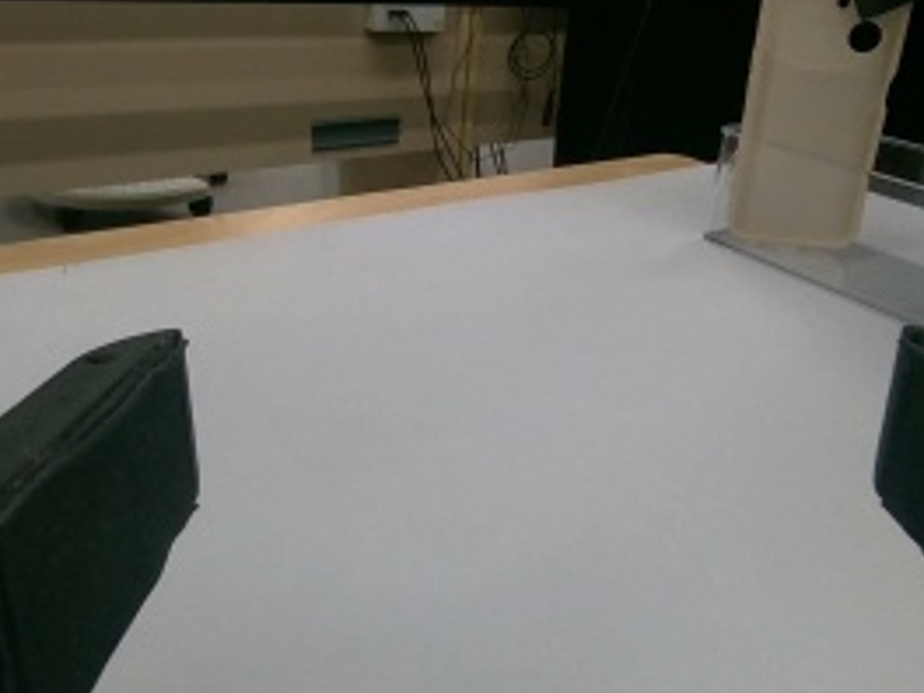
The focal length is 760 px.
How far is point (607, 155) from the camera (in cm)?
158.4
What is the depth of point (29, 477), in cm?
6.2
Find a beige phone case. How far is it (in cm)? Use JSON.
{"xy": [824, 57], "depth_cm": 45.6}
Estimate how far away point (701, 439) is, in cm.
29.7
